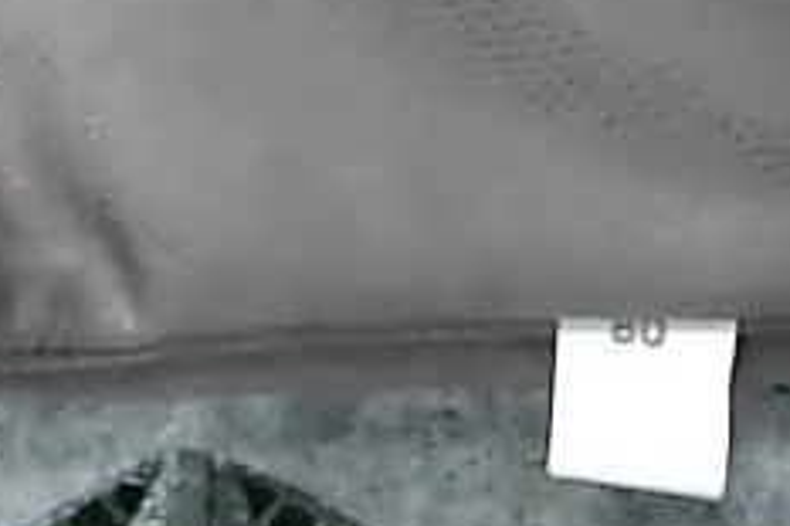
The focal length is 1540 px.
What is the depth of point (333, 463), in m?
0.14
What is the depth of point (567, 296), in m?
0.13
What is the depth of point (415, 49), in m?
0.14
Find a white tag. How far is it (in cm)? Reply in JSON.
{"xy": [642, 412], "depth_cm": 12.5}
